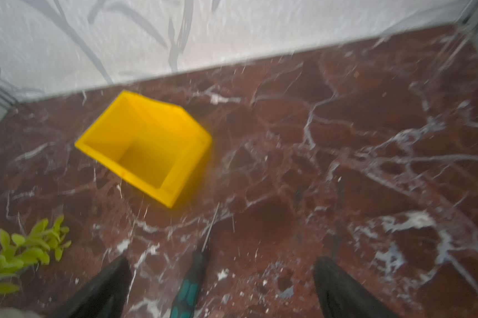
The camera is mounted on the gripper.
What is the depth gap between the gripper fingertips and the screwdriver, along the approach direction only? Answer in centimetres. Reply in plain English.
About 5.3 cm.
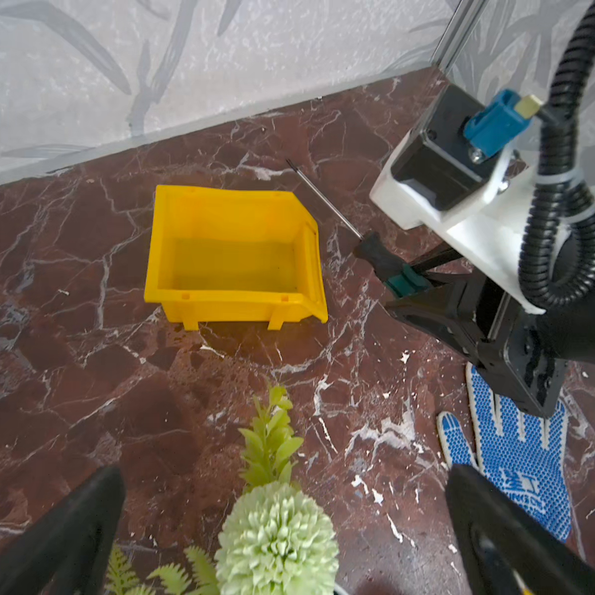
What is the depth gap between the gripper fingertips and the screwdriver, along the approach direction only? Answer in centimetres. Reply in plain English.
About 17.0 cm.
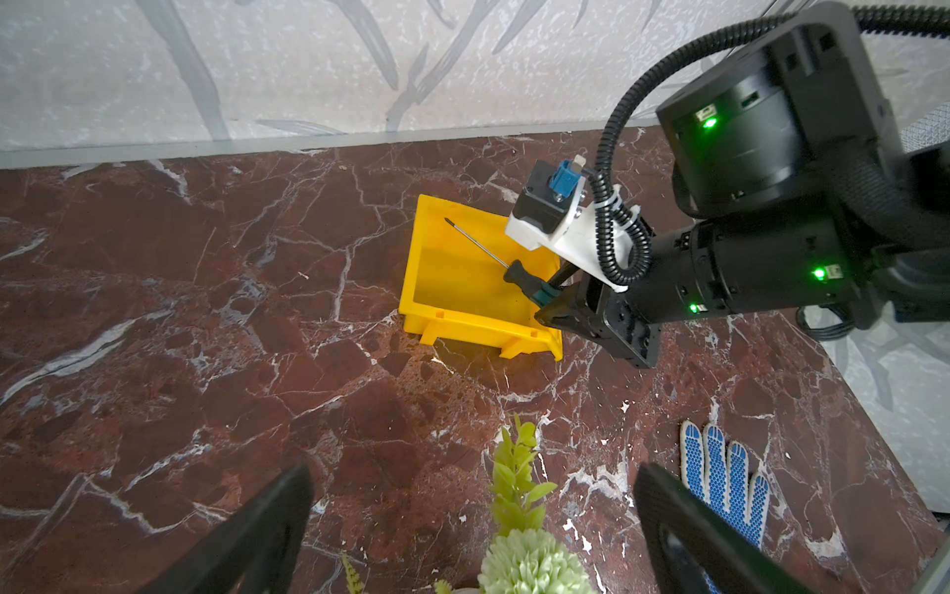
What is the depth gap between the gripper fingertips and the screwdriver at pixel x=539, y=291, along the approach direction only? Answer in centimetres. Reply in plain English.
About 22.3 cm.
